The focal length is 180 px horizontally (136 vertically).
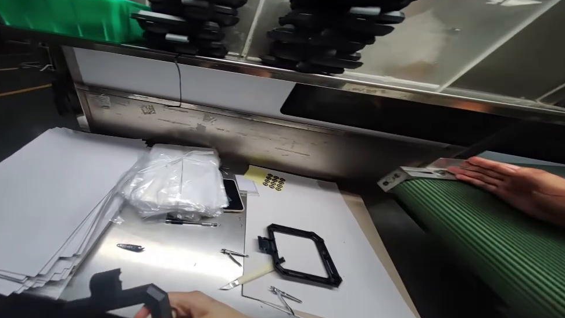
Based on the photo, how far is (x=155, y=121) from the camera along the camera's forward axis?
514mm

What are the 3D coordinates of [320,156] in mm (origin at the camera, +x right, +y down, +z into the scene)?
(115, -9, 741)

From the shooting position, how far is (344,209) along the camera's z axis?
718mm

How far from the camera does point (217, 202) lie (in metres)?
0.433

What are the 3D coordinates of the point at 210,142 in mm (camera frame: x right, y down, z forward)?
(-229, -80, 613)

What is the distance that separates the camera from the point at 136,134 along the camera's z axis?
53.6 cm

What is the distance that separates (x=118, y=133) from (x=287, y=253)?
717 mm

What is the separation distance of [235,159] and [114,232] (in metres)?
0.484

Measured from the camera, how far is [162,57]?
0.891 ft

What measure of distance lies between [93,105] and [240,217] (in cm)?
66.8

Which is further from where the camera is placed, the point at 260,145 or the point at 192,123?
the point at 260,145

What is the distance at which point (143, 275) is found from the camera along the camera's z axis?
0.890ft

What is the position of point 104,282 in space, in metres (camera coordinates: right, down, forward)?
(-0.179, 0.183, 0.139)

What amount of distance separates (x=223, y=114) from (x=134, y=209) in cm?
43.6

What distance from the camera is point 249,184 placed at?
62.9 centimetres

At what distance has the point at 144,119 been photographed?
0.502 meters

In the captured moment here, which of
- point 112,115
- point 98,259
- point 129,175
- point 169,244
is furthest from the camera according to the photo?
point 112,115

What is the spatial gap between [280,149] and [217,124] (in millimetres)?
239

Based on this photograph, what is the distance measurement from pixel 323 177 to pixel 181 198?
21.59 inches

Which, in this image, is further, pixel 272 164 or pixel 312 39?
pixel 272 164

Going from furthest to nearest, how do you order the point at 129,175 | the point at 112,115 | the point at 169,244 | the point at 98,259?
the point at 112,115 > the point at 129,175 > the point at 169,244 > the point at 98,259

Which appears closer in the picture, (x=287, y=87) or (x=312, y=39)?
(x=312, y=39)

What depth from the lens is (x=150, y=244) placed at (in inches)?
12.55
